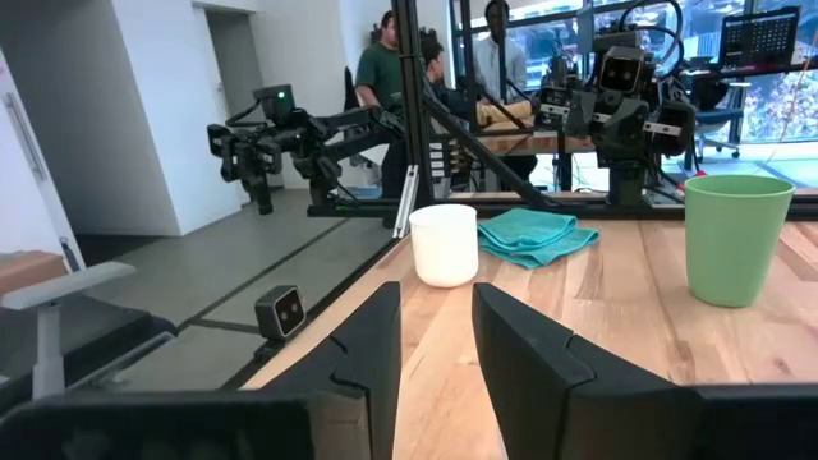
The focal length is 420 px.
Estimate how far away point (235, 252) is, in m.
3.540
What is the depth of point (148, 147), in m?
3.893
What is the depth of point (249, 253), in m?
3.464
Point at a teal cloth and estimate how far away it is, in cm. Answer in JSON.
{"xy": [529, 237], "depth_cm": 62.6}
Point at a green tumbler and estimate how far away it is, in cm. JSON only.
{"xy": [736, 205], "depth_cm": 38.6}
